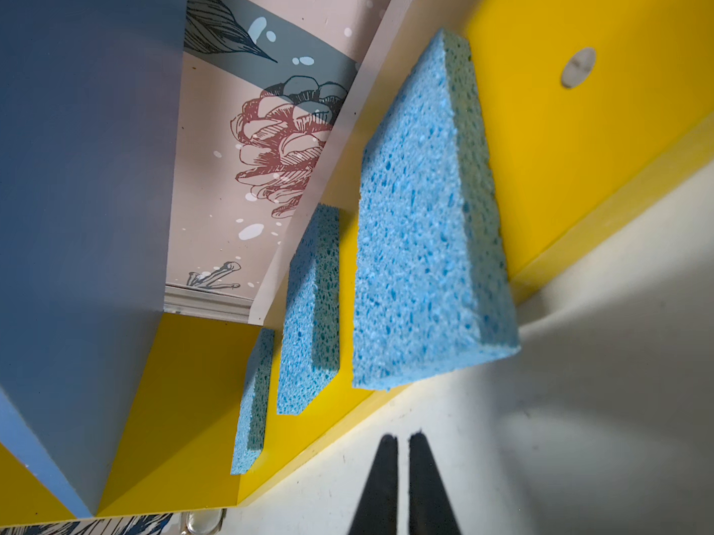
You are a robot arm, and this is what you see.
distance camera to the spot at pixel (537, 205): 3 inches
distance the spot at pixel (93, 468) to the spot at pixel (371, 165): 12 inches
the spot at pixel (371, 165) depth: 7 inches
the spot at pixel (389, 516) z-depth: 3 inches
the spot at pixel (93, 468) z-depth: 11 inches
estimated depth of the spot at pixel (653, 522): 2 inches
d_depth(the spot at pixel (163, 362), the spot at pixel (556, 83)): 14 inches
